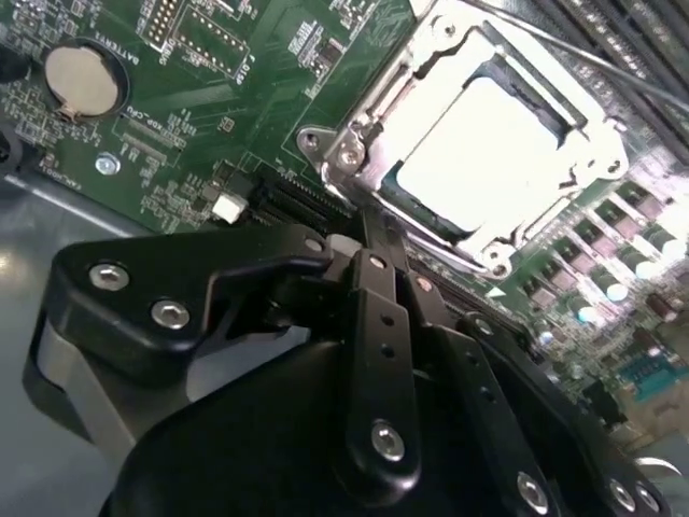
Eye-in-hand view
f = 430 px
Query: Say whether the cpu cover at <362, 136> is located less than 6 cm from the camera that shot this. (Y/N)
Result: N
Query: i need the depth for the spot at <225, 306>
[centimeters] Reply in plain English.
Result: The depth is 9.2 cm.
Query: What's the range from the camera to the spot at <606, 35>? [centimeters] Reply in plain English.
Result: Around 12.8 cm.
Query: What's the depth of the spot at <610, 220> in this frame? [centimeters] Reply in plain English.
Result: 16.4 cm, roughly.
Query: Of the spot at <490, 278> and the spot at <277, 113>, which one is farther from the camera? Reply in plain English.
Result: My answer is the spot at <490, 278>.
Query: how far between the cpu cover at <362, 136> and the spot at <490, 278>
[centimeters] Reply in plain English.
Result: Straight line: 8.5 cm.
